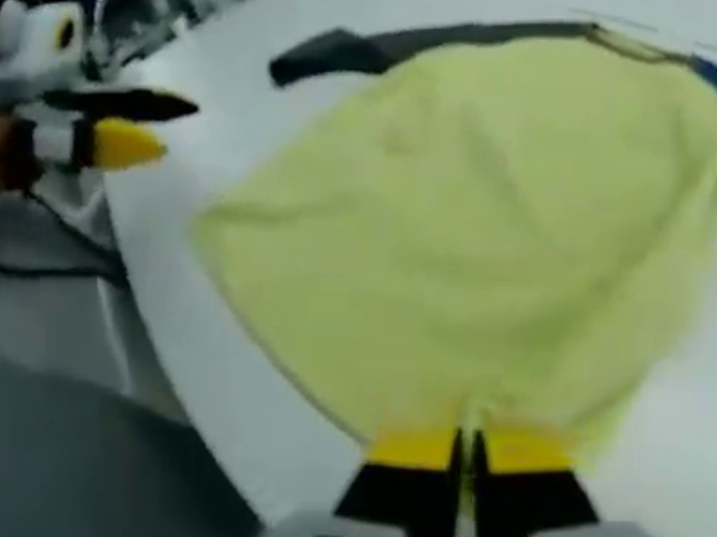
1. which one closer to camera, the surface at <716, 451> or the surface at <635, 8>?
I'd say the surface at <716, 451>.
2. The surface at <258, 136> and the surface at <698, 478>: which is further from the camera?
The surface at <258, 136>, by depth.
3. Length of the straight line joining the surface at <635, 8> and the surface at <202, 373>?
Somewhere around 65.2 cm.
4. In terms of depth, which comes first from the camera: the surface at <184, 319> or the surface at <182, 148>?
The surface at <184, 319> is closer.
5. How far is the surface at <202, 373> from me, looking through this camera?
19.0 cm.
